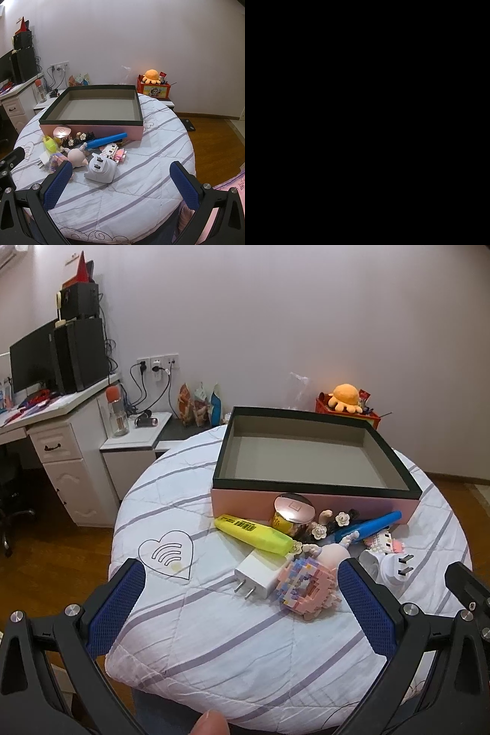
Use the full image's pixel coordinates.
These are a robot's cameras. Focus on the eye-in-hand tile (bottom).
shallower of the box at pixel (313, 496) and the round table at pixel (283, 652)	The round table
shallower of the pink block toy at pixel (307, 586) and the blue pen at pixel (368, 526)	The pink block toy
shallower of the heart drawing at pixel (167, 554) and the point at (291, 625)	The point at (291, 625)
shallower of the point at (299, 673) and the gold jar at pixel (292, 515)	The point at (299, 673)
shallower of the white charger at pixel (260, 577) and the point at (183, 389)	The white charger at pixel (260, 577)
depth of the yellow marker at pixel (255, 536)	9.2 in
